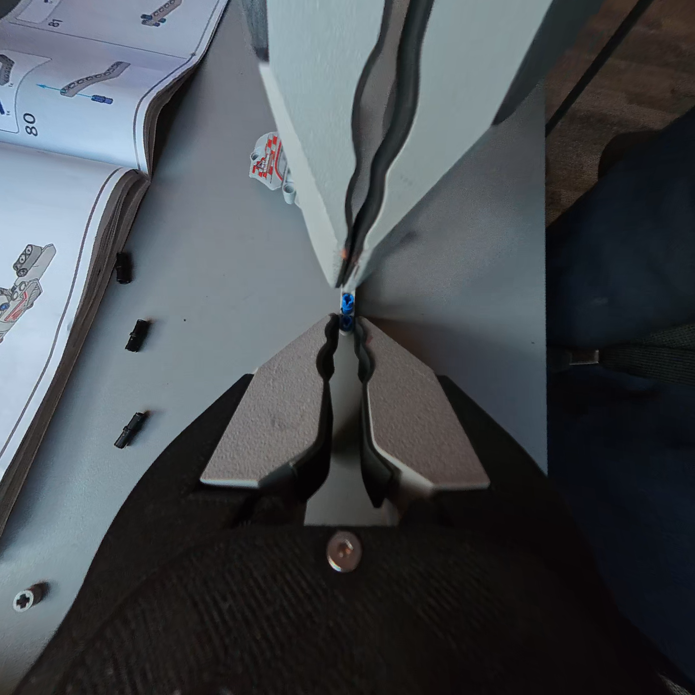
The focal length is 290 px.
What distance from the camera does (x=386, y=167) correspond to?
0.261ft

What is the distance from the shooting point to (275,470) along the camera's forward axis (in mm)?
66

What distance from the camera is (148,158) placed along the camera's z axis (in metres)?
0.163

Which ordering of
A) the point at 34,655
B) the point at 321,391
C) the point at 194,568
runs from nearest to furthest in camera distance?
the point at 194,568 < the point at 321,391 < the point at 34,655

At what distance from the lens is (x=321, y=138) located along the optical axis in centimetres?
7.4

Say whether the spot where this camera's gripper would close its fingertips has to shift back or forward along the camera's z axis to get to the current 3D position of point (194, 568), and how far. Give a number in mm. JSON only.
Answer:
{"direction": "back", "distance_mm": 105}

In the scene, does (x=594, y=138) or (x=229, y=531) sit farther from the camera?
(x=594, y=138)

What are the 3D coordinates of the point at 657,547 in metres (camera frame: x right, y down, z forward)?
(0.137, 0.088, 0.129)

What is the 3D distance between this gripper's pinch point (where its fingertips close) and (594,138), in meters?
1.658

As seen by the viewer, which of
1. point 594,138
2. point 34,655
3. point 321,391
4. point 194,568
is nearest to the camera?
point 194,568

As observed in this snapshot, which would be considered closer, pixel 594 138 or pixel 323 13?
pixel 323 13

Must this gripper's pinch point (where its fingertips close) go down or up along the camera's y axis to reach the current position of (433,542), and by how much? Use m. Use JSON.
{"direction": "down", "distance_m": 0.049}

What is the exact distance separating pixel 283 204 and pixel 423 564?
0.177 meters

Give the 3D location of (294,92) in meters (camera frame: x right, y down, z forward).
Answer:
(-0.012, -0.059, 0.068)

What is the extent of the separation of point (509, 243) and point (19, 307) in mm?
257

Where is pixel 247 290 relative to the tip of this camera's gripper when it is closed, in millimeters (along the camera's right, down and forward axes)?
(-53, -16, 4)

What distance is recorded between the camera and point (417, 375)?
0.313ft

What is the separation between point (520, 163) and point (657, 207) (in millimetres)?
78

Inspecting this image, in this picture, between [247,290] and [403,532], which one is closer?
[403,532]

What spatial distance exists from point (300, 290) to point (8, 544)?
166 mm

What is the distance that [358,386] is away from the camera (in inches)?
5.80

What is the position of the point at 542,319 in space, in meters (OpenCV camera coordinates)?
(0.108, -0.016, 0.162)

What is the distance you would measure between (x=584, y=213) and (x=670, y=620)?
0.226 meters

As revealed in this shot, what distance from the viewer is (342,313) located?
0.464 feet

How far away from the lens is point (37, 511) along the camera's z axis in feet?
0.412

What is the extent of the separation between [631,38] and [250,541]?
2347 millimetres

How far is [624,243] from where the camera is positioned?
0.570ft
